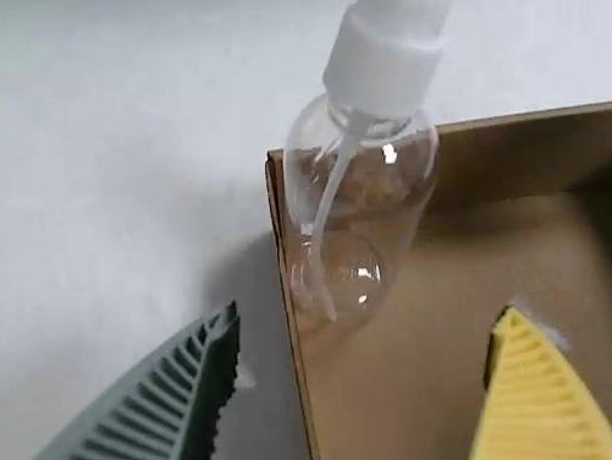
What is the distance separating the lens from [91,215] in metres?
0.215

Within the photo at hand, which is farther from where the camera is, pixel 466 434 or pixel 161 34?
pixel 161 34

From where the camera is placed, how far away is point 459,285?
0.700 feet

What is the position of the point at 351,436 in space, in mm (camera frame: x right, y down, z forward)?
(15, 68, 186)

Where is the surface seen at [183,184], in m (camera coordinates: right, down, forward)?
(-0.050, -0.019, 0.224)

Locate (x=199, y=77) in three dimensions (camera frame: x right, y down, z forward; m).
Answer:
(-0.049, -0.070, 0.249)

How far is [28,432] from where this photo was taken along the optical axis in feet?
0.587

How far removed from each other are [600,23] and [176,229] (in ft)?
0.760

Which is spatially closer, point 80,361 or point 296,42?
point 80,361

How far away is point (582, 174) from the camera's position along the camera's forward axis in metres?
0.223

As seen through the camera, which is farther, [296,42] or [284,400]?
[296,42]

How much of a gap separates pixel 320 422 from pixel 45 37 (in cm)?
21.3

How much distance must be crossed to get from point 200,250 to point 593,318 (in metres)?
0.149

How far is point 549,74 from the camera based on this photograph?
0.861 ft

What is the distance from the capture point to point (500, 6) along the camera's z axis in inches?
11.06

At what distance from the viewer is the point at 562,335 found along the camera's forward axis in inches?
8.13

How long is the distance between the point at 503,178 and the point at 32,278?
0.598ft

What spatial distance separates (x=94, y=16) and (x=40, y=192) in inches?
3.93

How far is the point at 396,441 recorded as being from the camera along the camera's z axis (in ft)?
0.612

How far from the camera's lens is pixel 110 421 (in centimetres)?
8.7

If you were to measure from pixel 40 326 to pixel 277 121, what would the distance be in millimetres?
125
